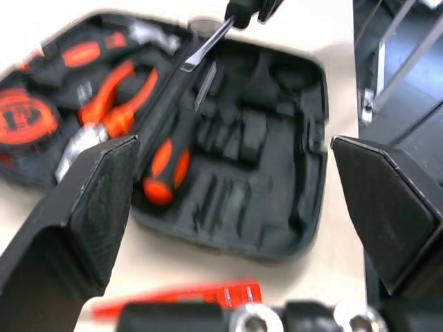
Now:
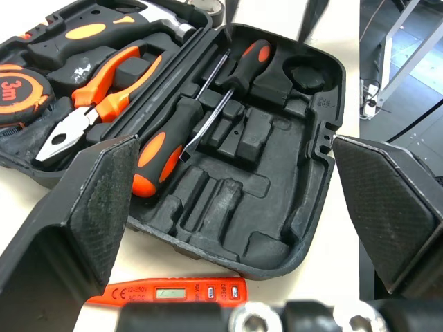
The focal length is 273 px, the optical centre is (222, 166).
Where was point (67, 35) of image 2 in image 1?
[65, 63]
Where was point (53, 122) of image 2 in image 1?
[67, 145]
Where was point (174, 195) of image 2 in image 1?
[191, 200]
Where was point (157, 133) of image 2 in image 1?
[165, 144]
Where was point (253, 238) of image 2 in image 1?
[266, 231]
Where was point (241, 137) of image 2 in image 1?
[241, 142]
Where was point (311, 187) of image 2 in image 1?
[310, 178]
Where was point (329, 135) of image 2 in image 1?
[319, 132]
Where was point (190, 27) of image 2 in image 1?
[178, 45]
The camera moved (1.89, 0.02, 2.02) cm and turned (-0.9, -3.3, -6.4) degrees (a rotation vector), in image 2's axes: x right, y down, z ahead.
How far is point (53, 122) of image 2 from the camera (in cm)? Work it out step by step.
Same point in image 1: (67, 145)
Lens distortion: small
With the camera's turn undone = (67, 145) rotated by (0.9, 3.3, 6.4) degrees = (90, 126)
Parallax in x = 90 - 53 = 37 px
Pixels from centre = 90 - 222 = -132 px
Depth = (focal length · move right - pixels from centre · move ahead) / parallax = (273 · 1.89 - (-132) · 2.02) / 37 = (515.97 - (-266.64)) / 37 = 782.61 / 37 = 21.2 cm
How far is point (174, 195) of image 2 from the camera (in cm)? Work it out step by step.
Same point in image 1: (191, 200)
Lens distortion: small
With the camera's turn undone = (191, 200) rotated by (0.9, 3.3, 6.4) degrees = (204, 193)
Parallax in x = 204 - 174 = 30 px
Pixels from centre = 204 - 222 = -18 px
Depth = (focal length · move right - pixels from centre · move ahead) / parallax = (273 · 1.89 - (-18) · 2.02) / 30 = (515.97 - (-36.36)) / 30 = 552.33 / 30 = 18.4 cm
